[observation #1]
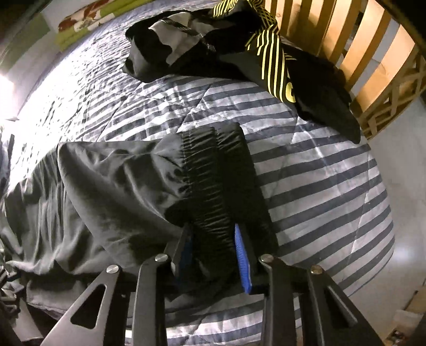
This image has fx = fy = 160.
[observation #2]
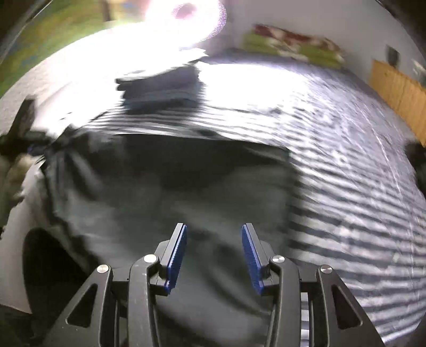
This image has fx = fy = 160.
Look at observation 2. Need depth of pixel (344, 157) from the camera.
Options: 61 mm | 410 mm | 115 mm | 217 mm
217 mm
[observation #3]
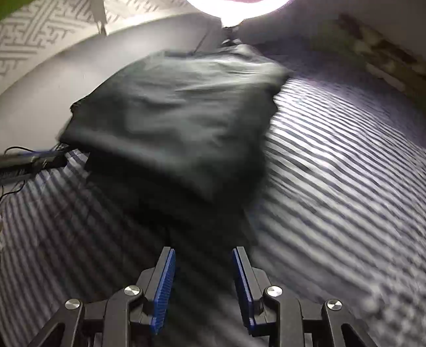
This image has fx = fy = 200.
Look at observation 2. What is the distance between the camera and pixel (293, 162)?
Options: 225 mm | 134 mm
225 mm
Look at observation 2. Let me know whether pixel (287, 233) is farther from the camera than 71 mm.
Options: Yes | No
Yes
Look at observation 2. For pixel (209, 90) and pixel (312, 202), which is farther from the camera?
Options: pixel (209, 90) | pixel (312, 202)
pixel (209, 90)
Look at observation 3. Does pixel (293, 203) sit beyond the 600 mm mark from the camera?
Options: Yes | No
No
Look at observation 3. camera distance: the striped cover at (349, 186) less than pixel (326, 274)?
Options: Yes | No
No
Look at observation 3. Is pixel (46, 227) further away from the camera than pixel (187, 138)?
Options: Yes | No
Yes
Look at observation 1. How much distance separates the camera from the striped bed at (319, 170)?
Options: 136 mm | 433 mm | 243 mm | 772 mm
136 mm
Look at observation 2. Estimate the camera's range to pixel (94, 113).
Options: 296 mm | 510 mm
510 mm
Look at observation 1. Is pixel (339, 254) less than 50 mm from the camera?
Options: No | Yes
No
